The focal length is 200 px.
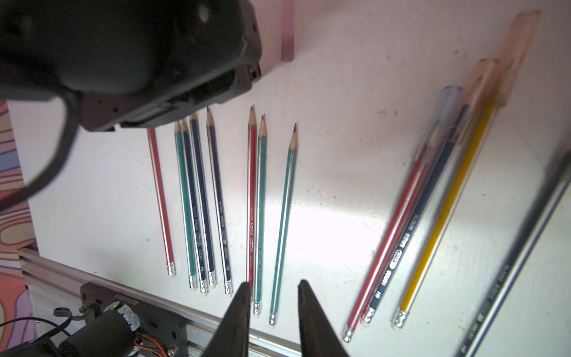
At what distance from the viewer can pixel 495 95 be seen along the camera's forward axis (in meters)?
0.124

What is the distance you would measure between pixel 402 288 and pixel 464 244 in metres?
0.053

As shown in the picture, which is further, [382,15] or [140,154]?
[140,154]

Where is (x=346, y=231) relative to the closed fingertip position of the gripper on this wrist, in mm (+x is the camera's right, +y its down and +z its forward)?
(58, -9, 72)

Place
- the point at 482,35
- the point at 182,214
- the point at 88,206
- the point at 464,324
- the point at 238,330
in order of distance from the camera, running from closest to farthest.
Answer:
the point at 238,330, the point at 482,35, the point at 464,324, the point at 182,214, the point at 88,206

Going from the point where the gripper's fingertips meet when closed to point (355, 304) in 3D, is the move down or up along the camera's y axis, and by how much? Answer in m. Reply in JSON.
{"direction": "down", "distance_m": 0.051}

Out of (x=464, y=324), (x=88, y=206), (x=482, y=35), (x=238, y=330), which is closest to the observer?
(x=238, y=330)

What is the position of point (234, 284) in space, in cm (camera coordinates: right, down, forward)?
(-4.5, 10.6, 21.5)

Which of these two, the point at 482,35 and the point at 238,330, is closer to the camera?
the point at 238,330

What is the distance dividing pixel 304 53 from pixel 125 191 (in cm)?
25.7

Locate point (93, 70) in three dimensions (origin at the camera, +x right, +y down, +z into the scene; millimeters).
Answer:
(-58, -32, 63)

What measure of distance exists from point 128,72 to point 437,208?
192mm

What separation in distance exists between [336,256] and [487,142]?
128mm

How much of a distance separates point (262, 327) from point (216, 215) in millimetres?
121

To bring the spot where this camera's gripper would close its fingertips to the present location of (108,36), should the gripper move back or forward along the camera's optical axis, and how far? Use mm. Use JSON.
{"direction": "back", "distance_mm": 34}

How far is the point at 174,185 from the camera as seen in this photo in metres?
0.224

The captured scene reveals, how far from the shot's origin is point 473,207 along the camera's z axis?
0.448ft

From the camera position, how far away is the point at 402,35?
0.136 m

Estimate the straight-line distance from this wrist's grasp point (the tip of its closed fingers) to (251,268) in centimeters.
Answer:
11.5

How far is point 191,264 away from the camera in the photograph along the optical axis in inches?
8.92

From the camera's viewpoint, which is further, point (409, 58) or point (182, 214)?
point (182, 214)

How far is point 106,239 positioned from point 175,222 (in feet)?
0.436

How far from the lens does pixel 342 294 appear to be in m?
0.176

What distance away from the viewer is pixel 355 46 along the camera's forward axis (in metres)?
0.147

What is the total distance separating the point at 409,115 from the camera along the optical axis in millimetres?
141

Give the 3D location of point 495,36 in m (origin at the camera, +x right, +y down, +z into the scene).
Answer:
(0.133, -0.080, 0.121)

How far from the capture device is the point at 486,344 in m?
0.145
